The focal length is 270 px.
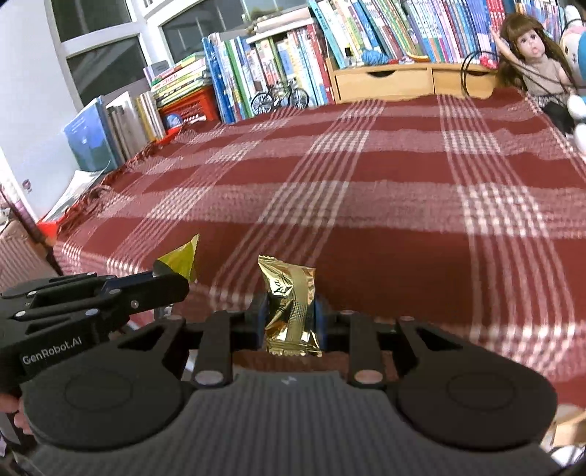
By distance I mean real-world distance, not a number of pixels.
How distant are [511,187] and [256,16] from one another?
39.95 inches

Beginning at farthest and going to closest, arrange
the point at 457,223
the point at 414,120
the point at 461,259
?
the point at 414,120, the point at 457,223, the point at 461,259

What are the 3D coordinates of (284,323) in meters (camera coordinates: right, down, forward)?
(-0.002, 0.043, 0.124)

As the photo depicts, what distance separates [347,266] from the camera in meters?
0.199

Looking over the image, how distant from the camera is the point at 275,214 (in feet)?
0.924

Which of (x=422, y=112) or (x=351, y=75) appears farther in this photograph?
(x=351, y=75)

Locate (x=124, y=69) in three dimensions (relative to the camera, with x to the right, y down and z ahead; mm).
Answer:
(-664, -656, 805)

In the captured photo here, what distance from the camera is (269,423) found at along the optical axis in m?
0.042

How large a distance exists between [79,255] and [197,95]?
589 millimetres

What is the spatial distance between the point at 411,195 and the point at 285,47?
0.615 m

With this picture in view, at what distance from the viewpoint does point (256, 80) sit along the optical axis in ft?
2.280

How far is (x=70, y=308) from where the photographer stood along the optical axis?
0.342ft

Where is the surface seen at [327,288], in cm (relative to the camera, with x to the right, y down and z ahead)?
(2.6, 3.9, 18.8)

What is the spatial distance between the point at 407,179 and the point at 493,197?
0.095m

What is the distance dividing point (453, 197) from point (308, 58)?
1.927 ft

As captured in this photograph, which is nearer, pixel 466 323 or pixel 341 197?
pixel 466 323

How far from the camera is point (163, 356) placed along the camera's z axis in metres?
0.061

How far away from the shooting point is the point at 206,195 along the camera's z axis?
36.7 cm

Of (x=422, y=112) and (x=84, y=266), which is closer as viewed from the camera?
(x=84, y=266)

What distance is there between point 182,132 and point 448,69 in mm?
753

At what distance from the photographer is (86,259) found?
0.336m

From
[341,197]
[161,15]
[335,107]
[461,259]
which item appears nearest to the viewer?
[461,259]

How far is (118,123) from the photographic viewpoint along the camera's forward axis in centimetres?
63.1
